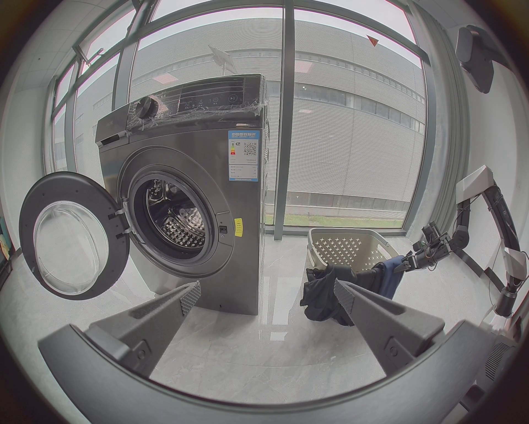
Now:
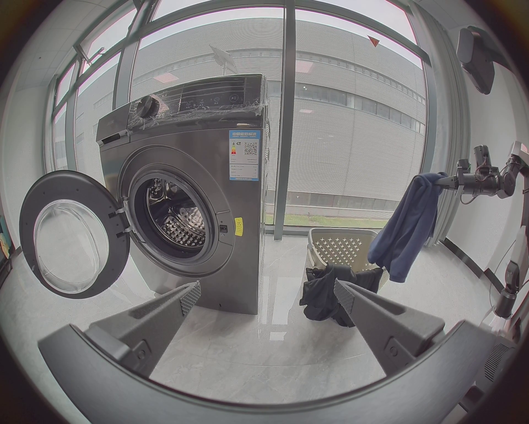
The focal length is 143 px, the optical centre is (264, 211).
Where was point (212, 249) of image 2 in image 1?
[212, 250]
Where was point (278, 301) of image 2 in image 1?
[278, 301]
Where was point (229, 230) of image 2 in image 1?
[228, 230]
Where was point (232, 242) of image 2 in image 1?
[232, 243]
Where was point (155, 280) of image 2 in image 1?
[155, 281]
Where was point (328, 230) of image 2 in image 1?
[327, 230]
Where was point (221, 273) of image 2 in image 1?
[221, 273]
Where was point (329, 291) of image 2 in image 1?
[329, 291]
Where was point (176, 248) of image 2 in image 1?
[176, 249]
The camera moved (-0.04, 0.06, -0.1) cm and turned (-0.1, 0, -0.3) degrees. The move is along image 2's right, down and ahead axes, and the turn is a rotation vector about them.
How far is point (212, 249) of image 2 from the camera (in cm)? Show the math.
In image 1: (212, 250)
Lens distortion: small
With the camera's turn undone = (212, 250) rotated by (0.1, 0, 0.3) degrees = (212, 249)
Parallax in x = 212 - 212 = 0 px, too small to triangulate
Depth ≈ 41.4 cm
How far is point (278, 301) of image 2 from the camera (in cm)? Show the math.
In image 1: (278, 301)
Lens distortion: too large to triangulate
Depth ≈ 64.4 cm
